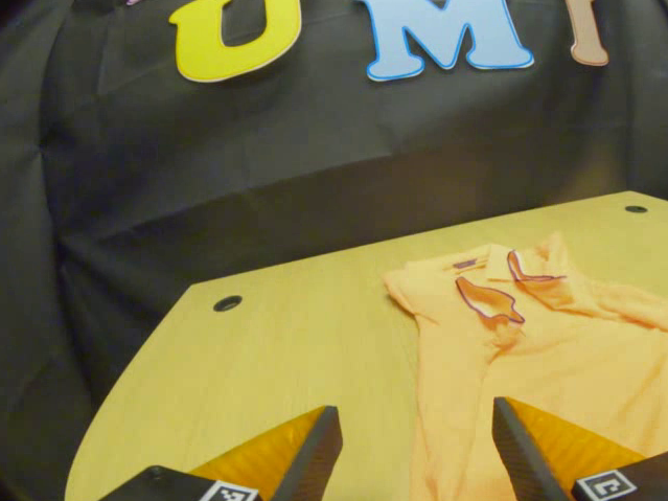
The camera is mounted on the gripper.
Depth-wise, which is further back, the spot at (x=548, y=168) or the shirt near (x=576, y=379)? the spot at (x=548, y=168)
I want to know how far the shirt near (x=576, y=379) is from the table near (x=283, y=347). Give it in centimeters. 35.0 cm
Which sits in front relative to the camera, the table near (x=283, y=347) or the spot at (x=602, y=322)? the spot at (x=602, y=322)
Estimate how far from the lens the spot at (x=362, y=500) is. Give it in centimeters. 18.6 cm
